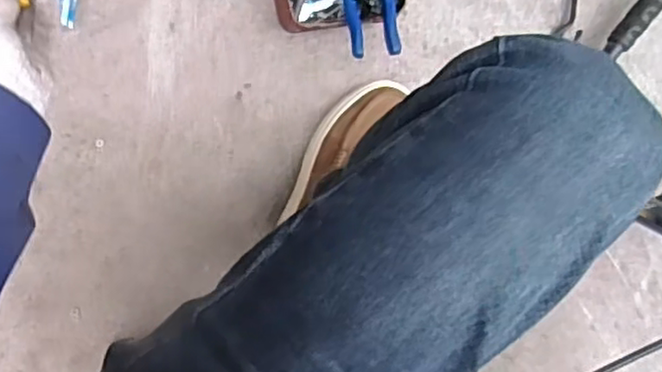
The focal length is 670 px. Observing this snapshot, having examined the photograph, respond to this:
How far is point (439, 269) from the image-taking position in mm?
366

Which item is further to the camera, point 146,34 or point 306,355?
point 146,34

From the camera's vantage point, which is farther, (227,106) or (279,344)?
(227,106)

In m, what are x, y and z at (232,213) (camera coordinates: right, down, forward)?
(-0.123, 0.034, 0.817)

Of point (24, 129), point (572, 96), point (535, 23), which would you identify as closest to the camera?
point (572, 96)

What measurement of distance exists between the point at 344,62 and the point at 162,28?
23.0 cm

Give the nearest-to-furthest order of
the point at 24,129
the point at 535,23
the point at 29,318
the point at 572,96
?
1. the point at 572,96
2. the point at 24,129
3. the point at 29,318
4. the point at 535,23

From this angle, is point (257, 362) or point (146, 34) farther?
point (146, 34)

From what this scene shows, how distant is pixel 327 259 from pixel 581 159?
143mm

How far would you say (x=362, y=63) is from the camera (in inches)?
33.32

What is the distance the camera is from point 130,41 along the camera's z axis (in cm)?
77.1

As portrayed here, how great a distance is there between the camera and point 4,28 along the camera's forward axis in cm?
50.6

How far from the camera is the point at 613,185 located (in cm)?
36.1

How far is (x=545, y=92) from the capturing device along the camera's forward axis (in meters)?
0.36

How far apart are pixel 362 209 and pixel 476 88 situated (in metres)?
0.09

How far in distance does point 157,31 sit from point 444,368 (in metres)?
0.55

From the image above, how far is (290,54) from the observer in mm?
824

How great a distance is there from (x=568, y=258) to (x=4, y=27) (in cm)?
44.1

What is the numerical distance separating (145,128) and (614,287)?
65.5cm

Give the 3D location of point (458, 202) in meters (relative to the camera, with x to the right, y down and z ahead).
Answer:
(0.066, 0.008, 0.361)

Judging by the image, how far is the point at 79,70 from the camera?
75.7 cm

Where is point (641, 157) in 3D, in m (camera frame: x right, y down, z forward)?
(0.159, -0.016, 0.364)

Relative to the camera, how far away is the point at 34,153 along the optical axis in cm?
48.9
